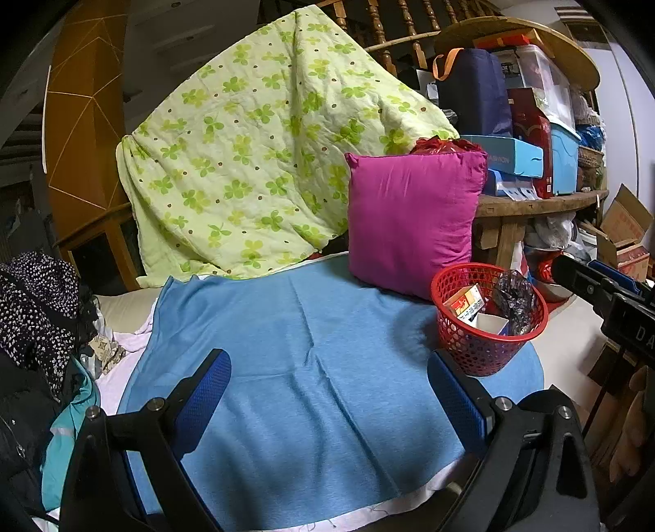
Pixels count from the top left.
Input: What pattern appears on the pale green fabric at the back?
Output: The pale green fabric bears a pattern of darker green clover-like leaves.
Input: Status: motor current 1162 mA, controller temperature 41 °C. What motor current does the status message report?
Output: 1162 mA
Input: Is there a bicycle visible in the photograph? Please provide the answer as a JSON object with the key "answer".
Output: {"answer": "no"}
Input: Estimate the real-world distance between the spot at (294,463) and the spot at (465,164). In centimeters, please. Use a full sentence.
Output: From the spot at (294,463) to the spot at (465,164) it is 63.0cm.
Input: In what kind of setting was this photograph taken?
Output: The photograph was taken indoors, in a cluttered room.
